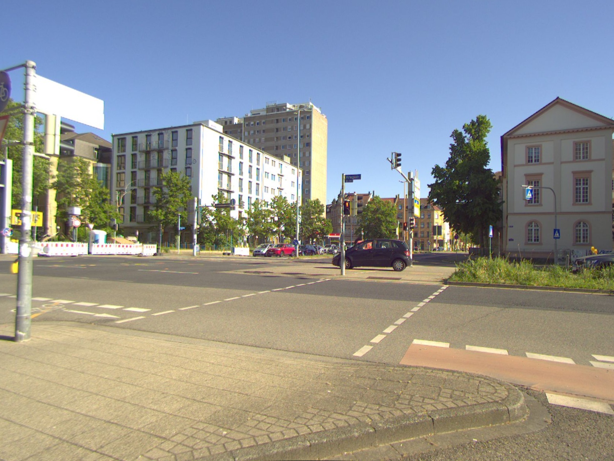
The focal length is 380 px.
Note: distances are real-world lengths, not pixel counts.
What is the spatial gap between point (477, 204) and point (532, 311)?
3425 cm

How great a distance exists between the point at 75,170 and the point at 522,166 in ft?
177

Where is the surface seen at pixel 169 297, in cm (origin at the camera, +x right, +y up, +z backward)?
(-315, -146, -868)

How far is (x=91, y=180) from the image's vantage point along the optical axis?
54.8 m

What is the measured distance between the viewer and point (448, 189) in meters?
40.4

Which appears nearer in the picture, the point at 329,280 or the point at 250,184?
the point at 329,280

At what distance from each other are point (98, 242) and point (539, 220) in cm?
4338

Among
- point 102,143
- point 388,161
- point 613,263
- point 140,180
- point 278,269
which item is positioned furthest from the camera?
point 102,143

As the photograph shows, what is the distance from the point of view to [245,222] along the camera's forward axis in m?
68.1

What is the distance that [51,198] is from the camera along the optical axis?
61.3 m

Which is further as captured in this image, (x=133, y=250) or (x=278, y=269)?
(x=133, y=250)

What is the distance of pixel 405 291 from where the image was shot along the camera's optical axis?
10.2 metres

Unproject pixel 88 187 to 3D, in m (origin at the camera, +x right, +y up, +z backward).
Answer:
(-29.66, 5.59, -51.92)

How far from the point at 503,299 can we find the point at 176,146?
57.0 m

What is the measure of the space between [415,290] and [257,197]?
53858 millimetres

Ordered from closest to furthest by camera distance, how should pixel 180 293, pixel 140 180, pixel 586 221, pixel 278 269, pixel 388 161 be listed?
pixel 180 293 → pixel 278 269 → pixel 388 161 → pixel 586 221 → pixel 140 180

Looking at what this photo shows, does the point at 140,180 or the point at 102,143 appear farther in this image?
the point at 102,143

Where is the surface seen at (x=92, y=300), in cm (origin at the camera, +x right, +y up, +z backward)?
(-450, -142, -799)

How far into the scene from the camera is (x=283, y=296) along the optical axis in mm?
9094

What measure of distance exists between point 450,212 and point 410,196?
16.8 metres

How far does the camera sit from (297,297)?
8880 mm

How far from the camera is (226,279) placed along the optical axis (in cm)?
1251

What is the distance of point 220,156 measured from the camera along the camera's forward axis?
203ft
